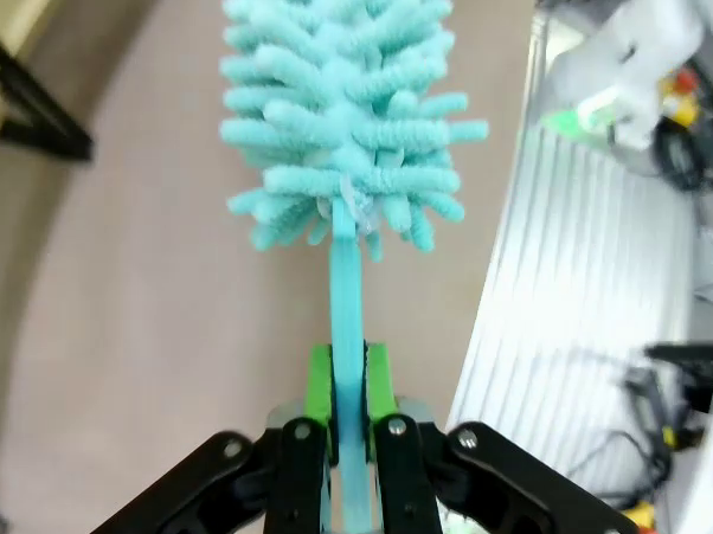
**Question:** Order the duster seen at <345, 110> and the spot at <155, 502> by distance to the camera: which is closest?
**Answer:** the spot at <155, 502>

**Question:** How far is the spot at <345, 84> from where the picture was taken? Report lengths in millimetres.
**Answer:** approximately 113 millimetres

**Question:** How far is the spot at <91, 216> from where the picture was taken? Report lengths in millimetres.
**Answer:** approximately 335 millimetres

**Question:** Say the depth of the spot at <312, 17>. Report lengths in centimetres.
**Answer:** approximately 10.9 centimetres

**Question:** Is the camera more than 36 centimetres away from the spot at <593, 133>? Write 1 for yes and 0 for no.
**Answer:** 1

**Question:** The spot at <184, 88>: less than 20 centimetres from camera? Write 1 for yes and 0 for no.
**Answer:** 0

